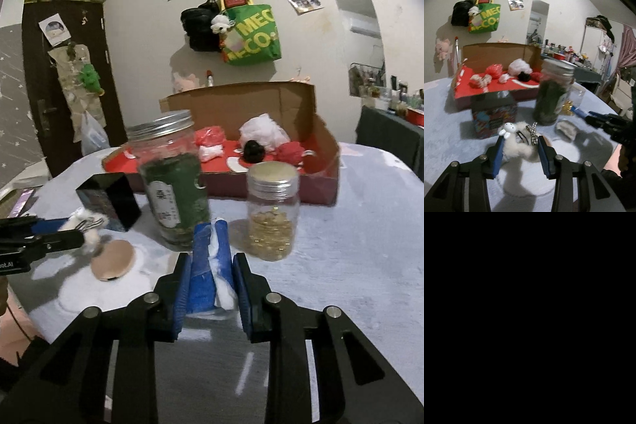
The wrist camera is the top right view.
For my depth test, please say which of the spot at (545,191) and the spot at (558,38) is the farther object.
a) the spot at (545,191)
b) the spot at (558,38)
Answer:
b)
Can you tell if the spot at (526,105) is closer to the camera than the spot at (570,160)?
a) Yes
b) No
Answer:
b)
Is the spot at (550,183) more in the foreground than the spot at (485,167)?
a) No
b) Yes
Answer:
a)
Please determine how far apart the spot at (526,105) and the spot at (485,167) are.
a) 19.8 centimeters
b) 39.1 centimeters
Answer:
a)
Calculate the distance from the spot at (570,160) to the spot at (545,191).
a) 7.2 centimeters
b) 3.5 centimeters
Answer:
a)
